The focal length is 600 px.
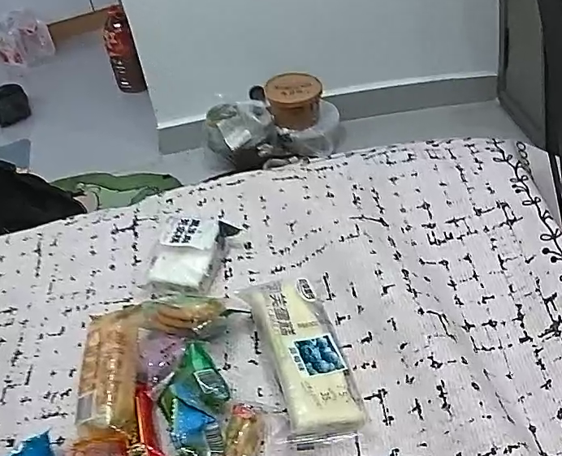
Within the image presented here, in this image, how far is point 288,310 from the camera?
1.322 feet

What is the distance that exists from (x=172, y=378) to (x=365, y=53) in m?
1.291

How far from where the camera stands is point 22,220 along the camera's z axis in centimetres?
119.5

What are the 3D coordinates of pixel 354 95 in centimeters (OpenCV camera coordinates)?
(19.5, -34.7, 155.3)

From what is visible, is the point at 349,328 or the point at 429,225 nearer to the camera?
the point at 349,328

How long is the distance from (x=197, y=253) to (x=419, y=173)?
0.208m

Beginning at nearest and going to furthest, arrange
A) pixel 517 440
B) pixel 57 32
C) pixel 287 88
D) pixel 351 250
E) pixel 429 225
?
1. pixel 517 440
2. pixel 351 250
3. pixel 429 225
4. pixel 287 88
5. pixel 57 32

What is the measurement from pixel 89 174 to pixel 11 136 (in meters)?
0.486

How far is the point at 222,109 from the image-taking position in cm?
139.2

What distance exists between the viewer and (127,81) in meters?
1.863

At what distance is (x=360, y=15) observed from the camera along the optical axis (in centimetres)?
144.8

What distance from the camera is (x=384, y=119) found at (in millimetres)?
1570

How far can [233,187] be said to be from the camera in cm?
57.2

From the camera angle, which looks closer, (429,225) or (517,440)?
(517,440)

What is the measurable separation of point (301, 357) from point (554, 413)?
16.4cm

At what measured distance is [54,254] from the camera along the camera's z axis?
544 mm

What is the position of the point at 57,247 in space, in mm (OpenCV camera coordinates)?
(-211, 15, 549)

